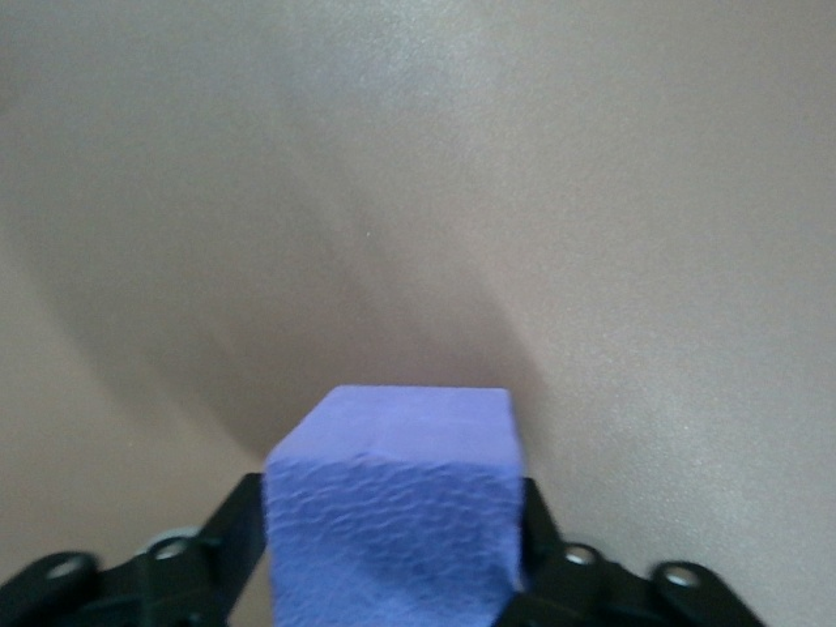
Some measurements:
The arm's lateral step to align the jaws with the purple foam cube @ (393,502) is 0.004 m to the right.
